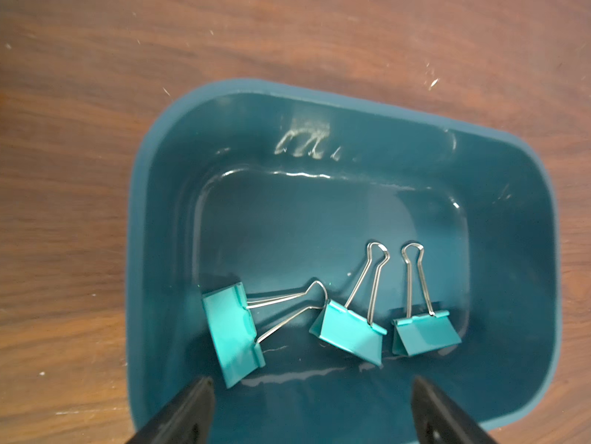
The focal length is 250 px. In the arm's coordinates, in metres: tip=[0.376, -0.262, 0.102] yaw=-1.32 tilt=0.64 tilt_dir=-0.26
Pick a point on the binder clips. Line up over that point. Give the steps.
Binder clips: at (349, 335)
Where the gripper would land: (269, 325)
Gap right in the picture ≈ 0.054 m
Gap up in the picture ≈ -0.008 m
Picture right, in the arm's axes = (cos(yaw), sin(yaw)) = (cos(-1.32), sin(-1.32)) = (0.248, -0.969)
Picture up, in the arm's axes = (-sin(yaw), cos(yaw)) = (0.969, 0.248)
Move = gap right × picture right + gap up × picture up = 0.054 × (0.248, -0.969) + (-0.008) × (0.969, 0.248) = (0.006, -0.054) m
Goal = tip + move = (0.376, -0.262) + (0.006, -0.054) = (0.382, -0.316) m
Distance to move = √(0.006² + (-0.054)²) = 0.054 m
Lined up before moving (within 0.02 m)? 0.054 ≥ 0.02, so no
